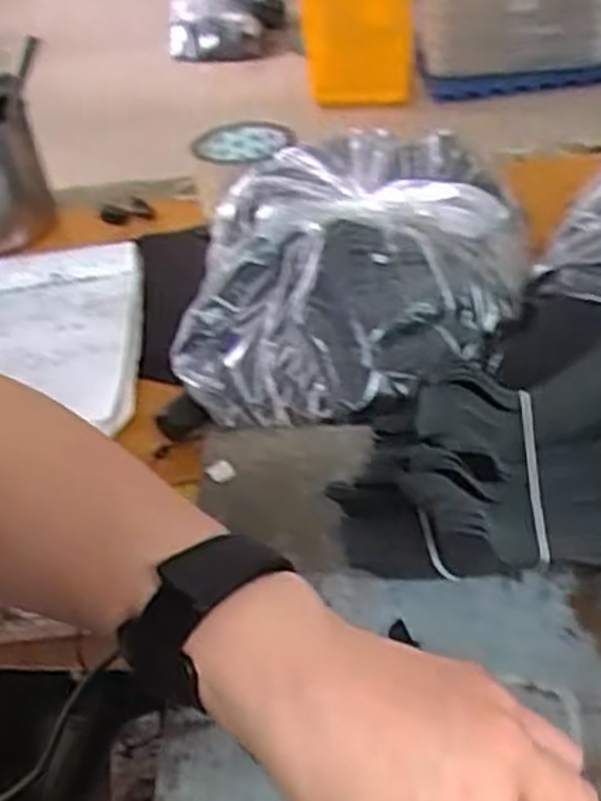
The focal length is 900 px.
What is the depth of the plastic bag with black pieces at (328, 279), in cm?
64.1
